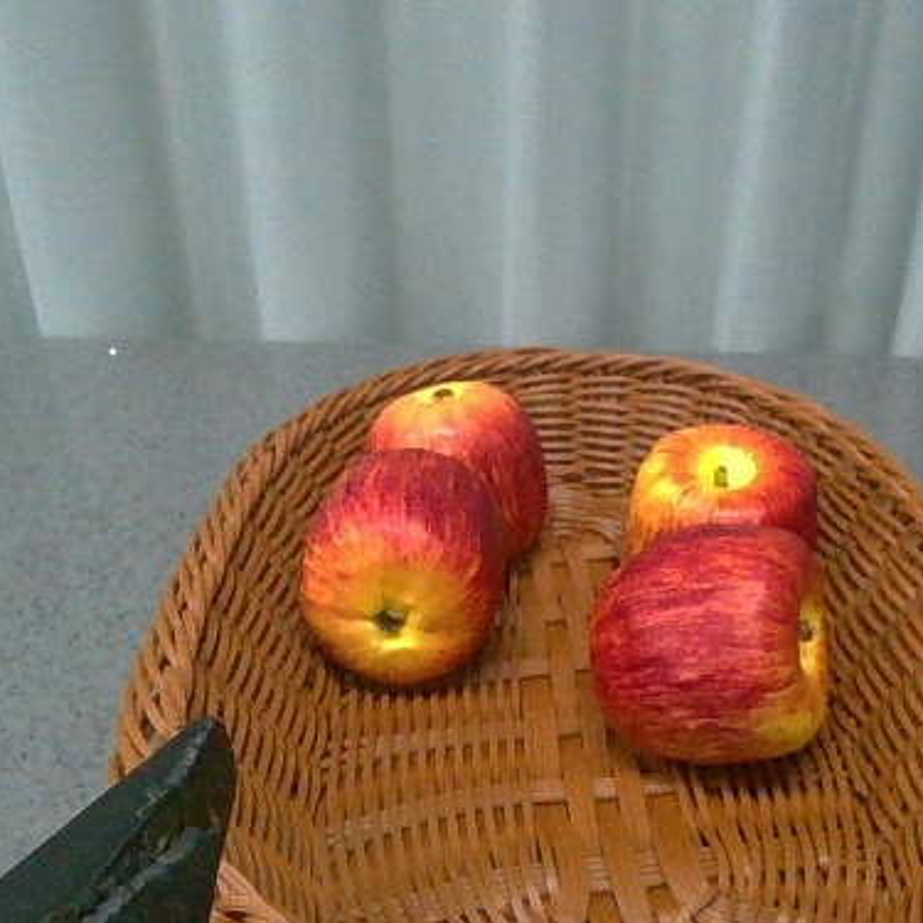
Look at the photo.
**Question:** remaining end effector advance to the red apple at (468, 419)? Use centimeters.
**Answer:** Looks like 24.9 cm.

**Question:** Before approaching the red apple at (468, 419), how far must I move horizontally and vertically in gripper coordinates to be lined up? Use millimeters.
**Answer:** You'd move 34 mm left and 75 mm down.

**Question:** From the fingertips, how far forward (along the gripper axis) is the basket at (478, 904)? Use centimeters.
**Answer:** About 8.9 cm, forward only.

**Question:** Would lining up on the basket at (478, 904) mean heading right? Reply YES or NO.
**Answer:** NO

